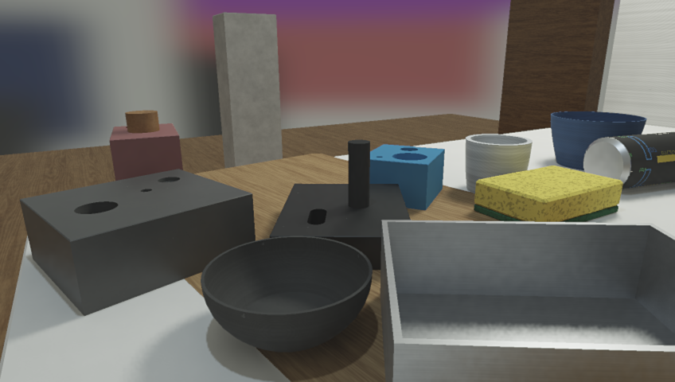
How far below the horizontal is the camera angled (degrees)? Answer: 17
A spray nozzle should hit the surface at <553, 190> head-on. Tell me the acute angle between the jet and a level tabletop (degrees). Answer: 90
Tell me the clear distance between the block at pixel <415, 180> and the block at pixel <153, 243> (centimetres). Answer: 13
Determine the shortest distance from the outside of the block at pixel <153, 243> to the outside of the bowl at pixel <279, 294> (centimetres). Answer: 4
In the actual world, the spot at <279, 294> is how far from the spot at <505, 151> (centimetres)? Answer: 26
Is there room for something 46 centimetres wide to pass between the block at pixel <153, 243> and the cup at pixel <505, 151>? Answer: No
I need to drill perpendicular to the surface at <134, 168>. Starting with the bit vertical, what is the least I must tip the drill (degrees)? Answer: 90
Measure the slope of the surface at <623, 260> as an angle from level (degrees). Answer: 90
